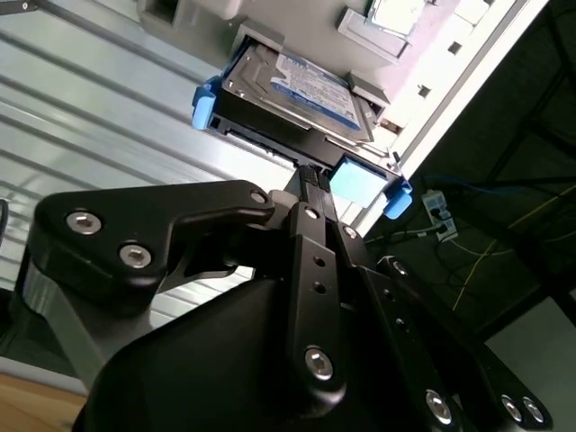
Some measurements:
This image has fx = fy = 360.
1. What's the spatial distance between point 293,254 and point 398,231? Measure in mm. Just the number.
1360
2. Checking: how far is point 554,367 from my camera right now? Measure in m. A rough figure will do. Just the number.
1.36
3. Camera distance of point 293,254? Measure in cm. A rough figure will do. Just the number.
9
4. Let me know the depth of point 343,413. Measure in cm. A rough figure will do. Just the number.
7
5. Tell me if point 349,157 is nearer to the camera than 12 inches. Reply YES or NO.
YES
